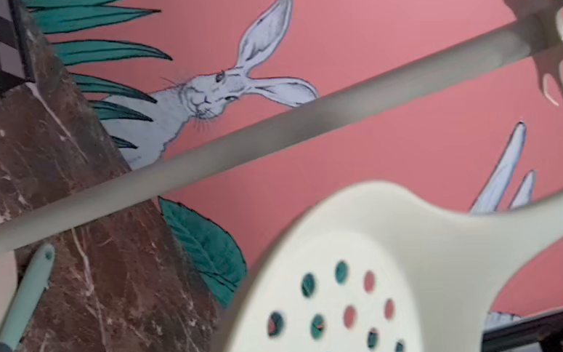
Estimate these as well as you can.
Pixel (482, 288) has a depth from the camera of 5.4 in.
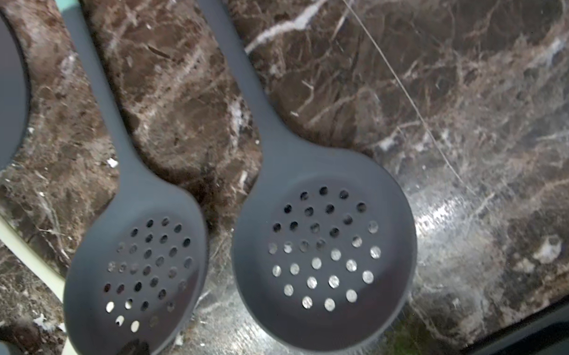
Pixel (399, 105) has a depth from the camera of 7.3 in.
